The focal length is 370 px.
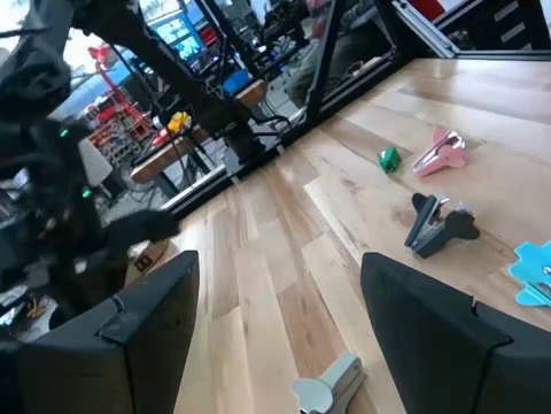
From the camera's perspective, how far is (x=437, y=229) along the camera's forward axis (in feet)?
1.034

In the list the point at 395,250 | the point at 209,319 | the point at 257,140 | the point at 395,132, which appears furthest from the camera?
the point at 257,140

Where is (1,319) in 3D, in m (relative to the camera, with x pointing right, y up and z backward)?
(-2.623, -1.072, -3.345)

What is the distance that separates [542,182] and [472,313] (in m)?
0.309

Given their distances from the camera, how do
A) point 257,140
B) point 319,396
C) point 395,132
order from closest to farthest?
1. point 319,396
2. point 395,132
3. point 257,140

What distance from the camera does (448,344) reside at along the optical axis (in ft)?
0.234

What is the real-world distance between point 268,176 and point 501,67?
15.12 inches

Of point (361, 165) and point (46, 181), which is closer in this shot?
point (46, 181)

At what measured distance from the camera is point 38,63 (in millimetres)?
319

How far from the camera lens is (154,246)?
66.9 centimetres

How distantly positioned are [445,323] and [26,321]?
4277 mm

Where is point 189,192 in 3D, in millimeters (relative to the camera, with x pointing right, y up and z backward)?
(-193, 32, -826)

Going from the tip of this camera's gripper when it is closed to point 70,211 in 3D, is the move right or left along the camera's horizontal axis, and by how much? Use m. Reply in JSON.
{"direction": "left", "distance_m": 0.174}

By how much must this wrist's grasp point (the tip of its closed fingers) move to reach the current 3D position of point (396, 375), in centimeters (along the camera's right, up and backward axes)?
(2.6, -2.0, 2.0)

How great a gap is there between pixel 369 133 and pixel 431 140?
131 millimetres

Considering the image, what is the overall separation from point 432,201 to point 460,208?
2.9cm

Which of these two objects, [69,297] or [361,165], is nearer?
[69,297]

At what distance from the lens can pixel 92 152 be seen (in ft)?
2.014

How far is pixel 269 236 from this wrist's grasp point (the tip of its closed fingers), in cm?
39.9

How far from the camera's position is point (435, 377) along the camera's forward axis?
0.075m

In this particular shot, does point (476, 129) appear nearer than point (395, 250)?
No

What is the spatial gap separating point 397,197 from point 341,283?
124 millimetres

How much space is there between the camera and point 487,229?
1.023 ft

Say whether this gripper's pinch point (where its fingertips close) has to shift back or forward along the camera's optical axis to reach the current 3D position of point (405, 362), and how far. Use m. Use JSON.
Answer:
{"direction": "back", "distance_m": 0.024}

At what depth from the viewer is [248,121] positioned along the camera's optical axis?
77.9 centimetres

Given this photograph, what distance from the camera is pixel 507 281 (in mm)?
265

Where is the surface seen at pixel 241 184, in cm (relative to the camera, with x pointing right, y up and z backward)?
(-6.8, 4.4, -73.6)
